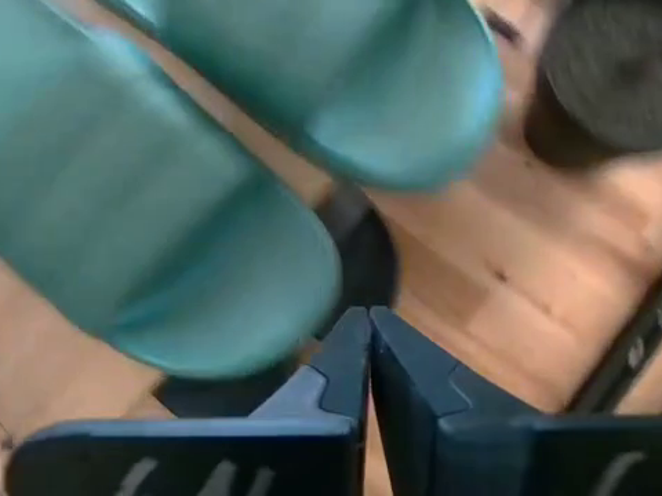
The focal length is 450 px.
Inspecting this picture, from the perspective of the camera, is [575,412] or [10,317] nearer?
[575,412]

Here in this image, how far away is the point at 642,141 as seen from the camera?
0.255m

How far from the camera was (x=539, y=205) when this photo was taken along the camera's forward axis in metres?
0.341

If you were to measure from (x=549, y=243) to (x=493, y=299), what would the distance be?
0.200ft

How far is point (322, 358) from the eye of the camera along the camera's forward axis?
0.249ft

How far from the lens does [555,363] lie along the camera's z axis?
0.323m

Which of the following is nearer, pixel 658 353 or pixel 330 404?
pixel 330 404

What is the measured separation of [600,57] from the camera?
0.267 meters

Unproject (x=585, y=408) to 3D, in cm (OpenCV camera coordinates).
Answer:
(17.8, 11.3, 31.0)

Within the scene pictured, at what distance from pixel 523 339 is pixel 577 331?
1.55 inches

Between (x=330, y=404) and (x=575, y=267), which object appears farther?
(x=575, y=267)

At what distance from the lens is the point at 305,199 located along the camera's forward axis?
1.164 feet

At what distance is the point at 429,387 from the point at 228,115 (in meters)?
0.346

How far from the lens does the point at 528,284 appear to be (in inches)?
13.12

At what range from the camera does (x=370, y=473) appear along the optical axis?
1.041ft

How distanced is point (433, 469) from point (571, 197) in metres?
0.335

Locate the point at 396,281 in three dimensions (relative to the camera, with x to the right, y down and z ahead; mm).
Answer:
(50, 26, 341)
